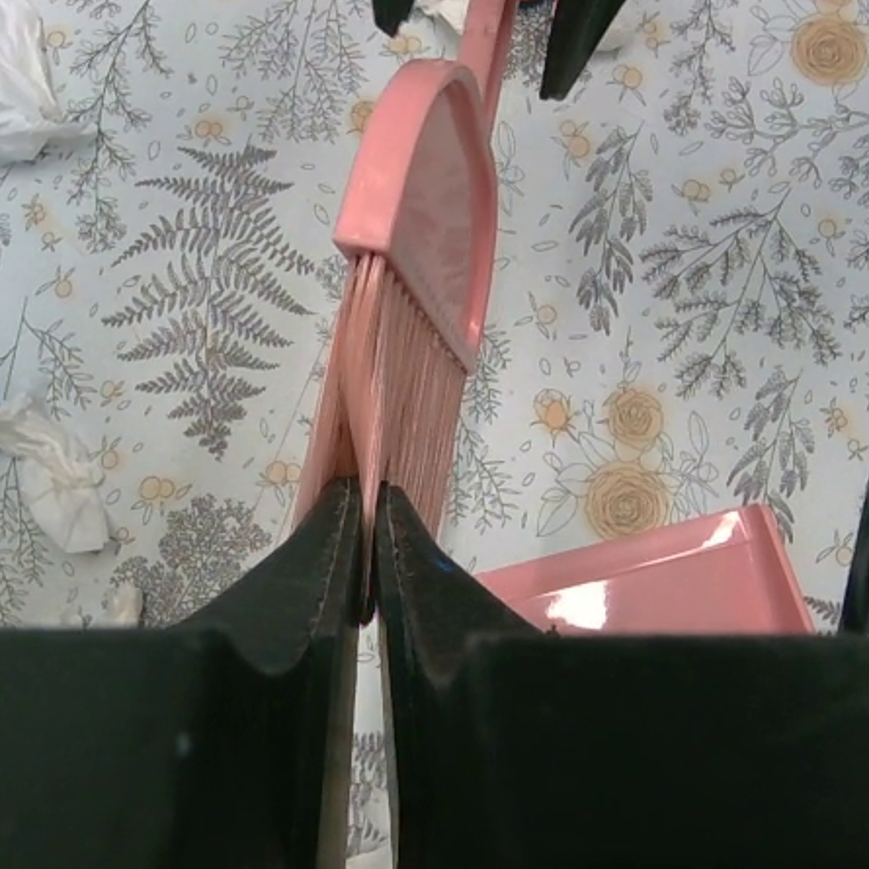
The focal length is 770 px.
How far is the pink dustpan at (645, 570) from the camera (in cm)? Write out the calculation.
Real size ≈ 12.7 cm
Endpoints: (502, 570), (791, 570)
Apparent size = 791 - 502 = 289 px
Depth = focal length × real size / apparent size = 770 × 12.7 / 289 = 33.8 cm
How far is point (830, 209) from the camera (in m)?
0.379
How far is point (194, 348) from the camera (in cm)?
37.0
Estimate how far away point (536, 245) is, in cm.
37.7
